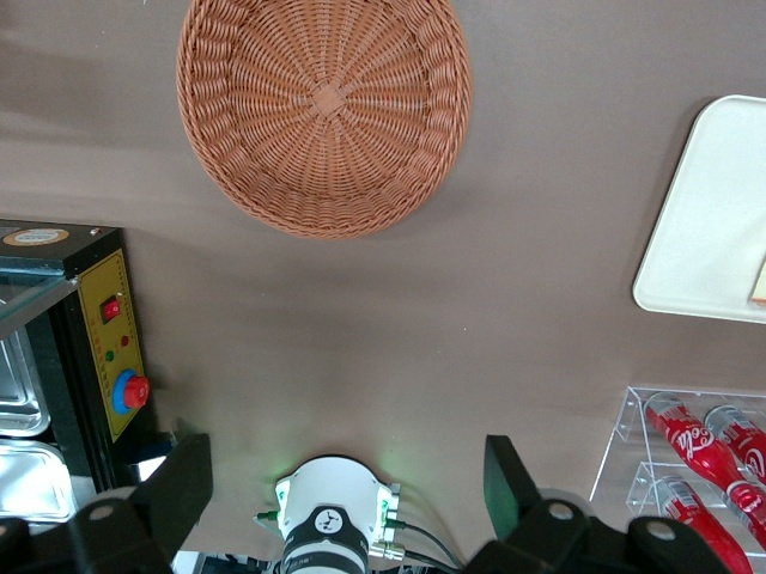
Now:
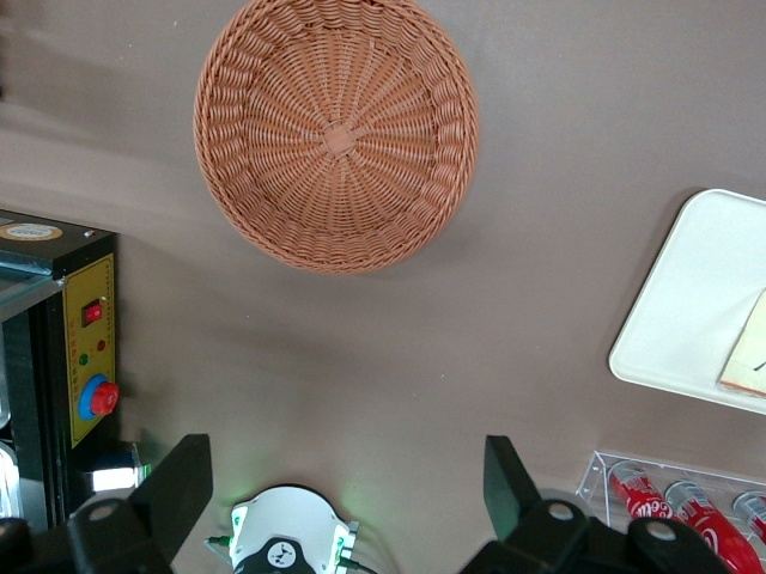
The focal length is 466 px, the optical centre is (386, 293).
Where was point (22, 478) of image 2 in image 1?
[72, 476]
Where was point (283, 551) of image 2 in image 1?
[329, 518]
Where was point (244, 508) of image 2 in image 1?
[287, 483]
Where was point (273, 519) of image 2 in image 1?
[316, 489]
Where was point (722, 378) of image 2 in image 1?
[753, 296]
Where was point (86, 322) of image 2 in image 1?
[106, 318]
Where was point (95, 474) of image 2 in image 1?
[140, 465]
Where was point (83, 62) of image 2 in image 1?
[59, 57]
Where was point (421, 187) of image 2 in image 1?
[419, 137]
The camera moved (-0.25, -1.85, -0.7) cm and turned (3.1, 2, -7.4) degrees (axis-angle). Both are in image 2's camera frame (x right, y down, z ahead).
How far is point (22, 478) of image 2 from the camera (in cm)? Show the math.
In image 1: (72, 476)
Lens distortion: small
Without the rotation = (72, 476) rotated by (-3.1, -2, 7.4) degrees = (17, 465)
Shift in y = 465 - 478 = -13 px
Pixels from centre = 465 - 293 = 172 px
Depth = (focal length * move down - pixels from centre * move ahead) / shift = (466 * (-1.85) - 172 * (-0.7)) / (-13) = (-862.1 - (-120.4)) / (-13) = -741.7 / (-13) = 57.1 cm
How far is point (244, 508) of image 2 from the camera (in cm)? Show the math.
In image 1: (287, 483)
Lens distortion: small
Without the rotation = (287, 483) rotated by (-3.1, -2, 7.4) degrees = (241, 499)
Shift in y = 499 - 508 = -9 px, too small to triangulate
Depth by eye ≈ 70.5 cm
